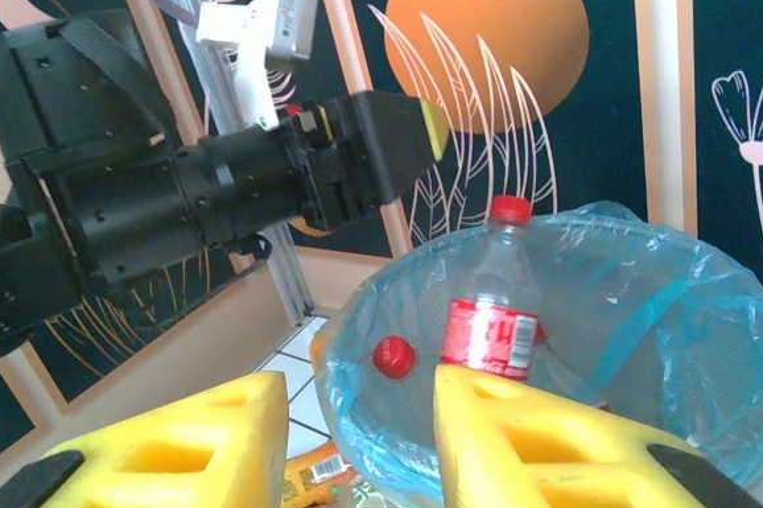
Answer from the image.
Hey, can you tell whether the stiff red cap seen at (395,356) is left or right of the gripper in this picture? Answer: Right
Suppose the gripper extends 6 inches forward. Do the fingertips end up beyond the point level with the red-capped bottle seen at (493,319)? Answer yes or no. Answer: No
From the camera's view, is my hand to the left of the light-blue bag seen at (651,313)? Answer yes or no. Answer: Yes
Is the red-capped bottle currently positioned right of the claw? Answer yes or no. Answer: Yes
